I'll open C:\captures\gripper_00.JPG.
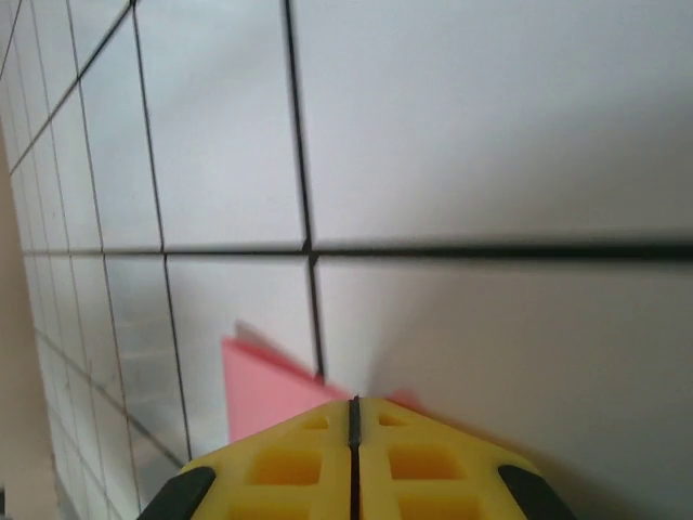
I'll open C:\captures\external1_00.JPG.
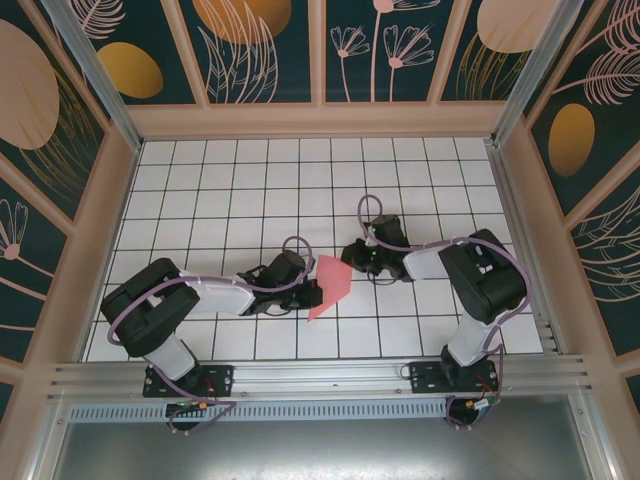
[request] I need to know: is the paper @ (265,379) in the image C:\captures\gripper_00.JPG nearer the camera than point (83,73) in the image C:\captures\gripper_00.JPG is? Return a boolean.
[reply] True
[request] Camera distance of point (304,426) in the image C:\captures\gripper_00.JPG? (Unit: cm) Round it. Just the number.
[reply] 8
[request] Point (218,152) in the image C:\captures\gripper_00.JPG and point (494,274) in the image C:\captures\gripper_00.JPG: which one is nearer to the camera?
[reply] point (494,274) in the image C:\captures\gripper_00.JPG
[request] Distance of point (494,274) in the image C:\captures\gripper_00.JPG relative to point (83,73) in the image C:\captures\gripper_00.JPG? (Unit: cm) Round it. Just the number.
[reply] 26
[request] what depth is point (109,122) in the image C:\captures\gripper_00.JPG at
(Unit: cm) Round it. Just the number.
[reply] 21
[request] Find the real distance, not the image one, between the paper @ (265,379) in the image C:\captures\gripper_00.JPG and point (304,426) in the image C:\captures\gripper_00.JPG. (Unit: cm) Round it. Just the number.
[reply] 5
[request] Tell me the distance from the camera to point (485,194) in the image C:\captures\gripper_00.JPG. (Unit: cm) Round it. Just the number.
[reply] 7
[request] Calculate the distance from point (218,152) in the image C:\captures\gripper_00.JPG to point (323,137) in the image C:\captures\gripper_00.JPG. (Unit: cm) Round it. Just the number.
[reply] 5
